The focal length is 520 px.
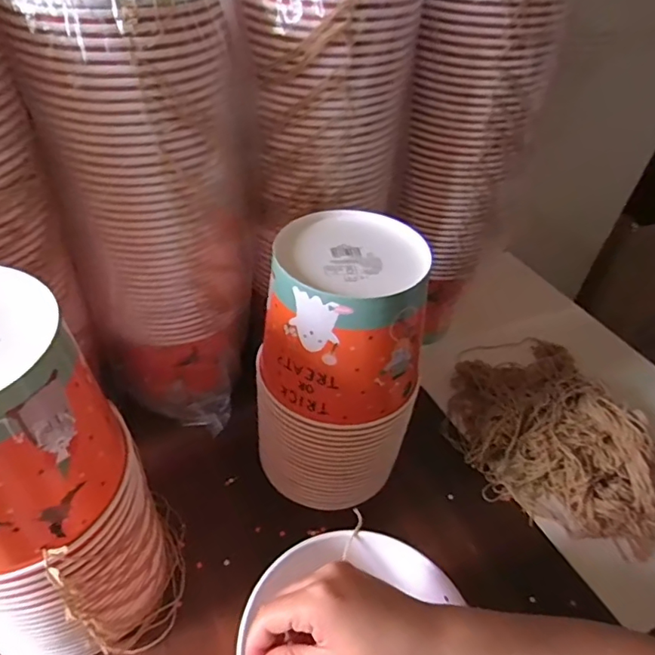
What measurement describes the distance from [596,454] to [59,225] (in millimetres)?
605

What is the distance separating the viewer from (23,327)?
299 mm

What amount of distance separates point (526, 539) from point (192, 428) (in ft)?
1.331

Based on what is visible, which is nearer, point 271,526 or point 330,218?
point 330,218

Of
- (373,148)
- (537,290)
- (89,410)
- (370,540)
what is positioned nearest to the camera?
(89,410)

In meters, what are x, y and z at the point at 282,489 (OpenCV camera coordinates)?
(-0.052, 0.185, 0.567)

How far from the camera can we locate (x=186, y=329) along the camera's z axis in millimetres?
546

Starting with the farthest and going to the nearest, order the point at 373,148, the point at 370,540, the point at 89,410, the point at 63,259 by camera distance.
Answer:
1. the point at 373,148
2. the point at 63,259
3. the point at 370,540
4. the point at 89,410

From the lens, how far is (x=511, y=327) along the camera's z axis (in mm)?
1053

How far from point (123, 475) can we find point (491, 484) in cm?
41.6

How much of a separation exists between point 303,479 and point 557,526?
11.31 inches

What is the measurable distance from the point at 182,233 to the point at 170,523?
0.299 m

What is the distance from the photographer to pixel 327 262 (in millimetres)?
445

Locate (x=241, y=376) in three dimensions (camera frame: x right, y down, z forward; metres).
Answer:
(-0.109, 0.065, 0.636)

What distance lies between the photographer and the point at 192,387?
0.608 m

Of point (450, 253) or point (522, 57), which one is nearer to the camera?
point (522, 57)

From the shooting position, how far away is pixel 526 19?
1.602 feet

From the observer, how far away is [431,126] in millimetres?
563

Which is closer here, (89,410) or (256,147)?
(89,410)

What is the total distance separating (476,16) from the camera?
1.606 feet

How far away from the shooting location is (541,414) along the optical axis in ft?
2.056

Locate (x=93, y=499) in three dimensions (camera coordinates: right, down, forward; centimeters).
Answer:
(-15.8, 11.7, 33.2)
